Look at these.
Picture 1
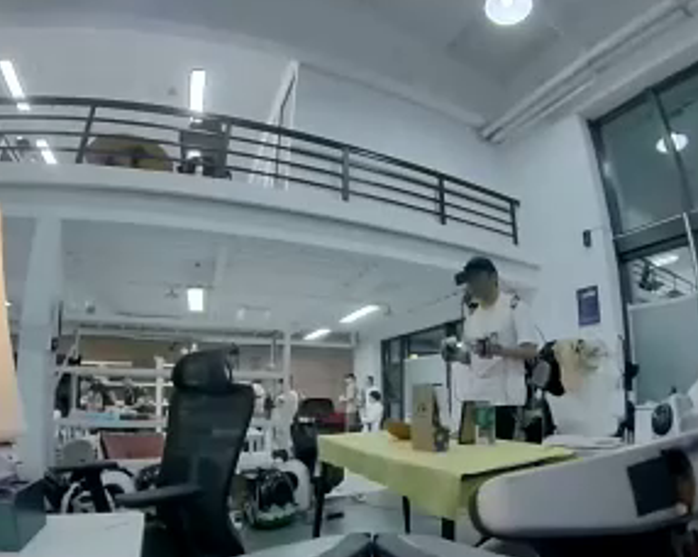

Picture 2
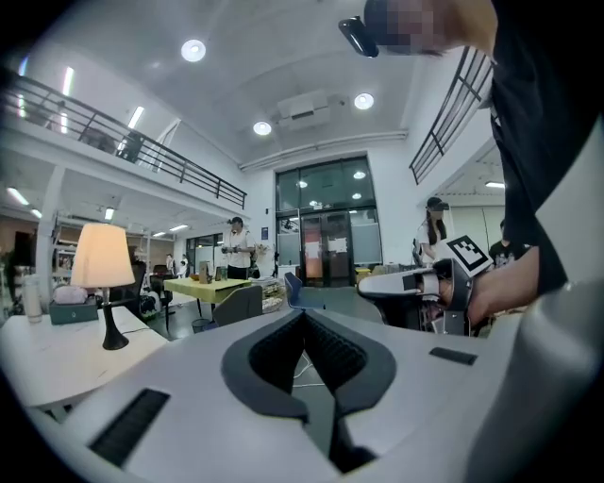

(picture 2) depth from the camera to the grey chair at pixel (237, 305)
~0.91 meters
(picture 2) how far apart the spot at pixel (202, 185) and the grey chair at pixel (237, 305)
~4.15 meters
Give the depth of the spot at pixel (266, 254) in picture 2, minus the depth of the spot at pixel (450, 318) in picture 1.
-1.60 meters
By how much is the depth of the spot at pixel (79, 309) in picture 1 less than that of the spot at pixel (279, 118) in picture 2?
1.35 meters
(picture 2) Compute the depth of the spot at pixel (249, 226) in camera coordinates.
~5.21 meters
